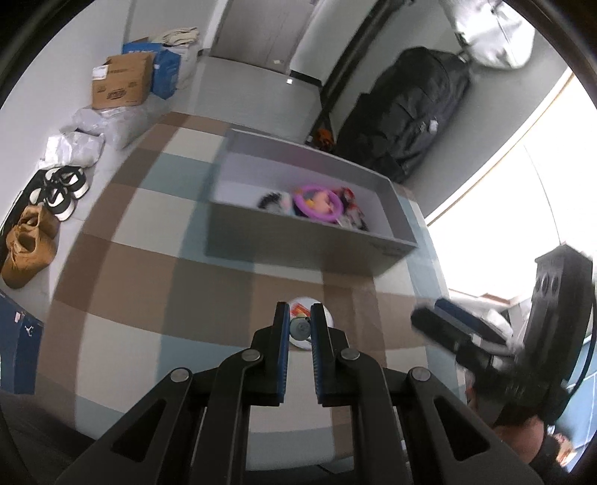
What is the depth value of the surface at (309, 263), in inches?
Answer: Close to 7.8 inches.
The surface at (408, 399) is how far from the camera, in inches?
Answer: I'd say 2.4 inches.
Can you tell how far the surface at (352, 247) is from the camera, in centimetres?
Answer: Approximately 18.1 centimetres.
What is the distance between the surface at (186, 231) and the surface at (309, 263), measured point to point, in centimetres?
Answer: Approximately 10.9 centimetres.
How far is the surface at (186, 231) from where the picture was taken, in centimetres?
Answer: Its depth is about 17.9 centimetres.
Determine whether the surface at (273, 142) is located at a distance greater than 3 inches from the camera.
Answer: Yes.
